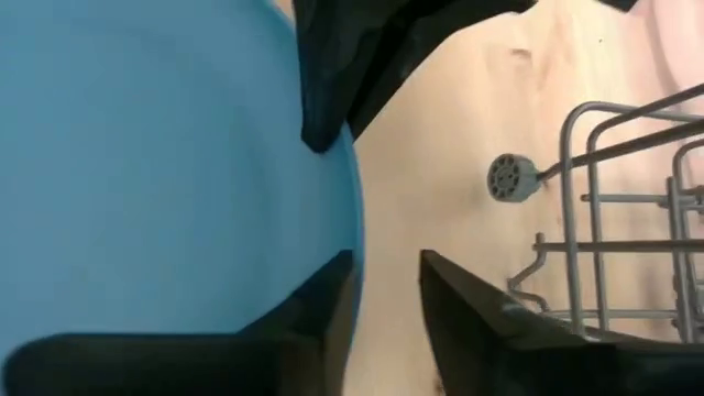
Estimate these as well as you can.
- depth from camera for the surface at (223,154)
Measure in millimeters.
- 146 millimeters
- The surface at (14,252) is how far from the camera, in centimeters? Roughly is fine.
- 13 centimeters
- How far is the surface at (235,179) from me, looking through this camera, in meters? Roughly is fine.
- 0.14 meters
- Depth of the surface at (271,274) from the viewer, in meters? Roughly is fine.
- 0.13 meters
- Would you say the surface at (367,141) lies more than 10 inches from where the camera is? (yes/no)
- No
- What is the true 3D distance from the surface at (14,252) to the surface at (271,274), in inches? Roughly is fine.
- 4 inches
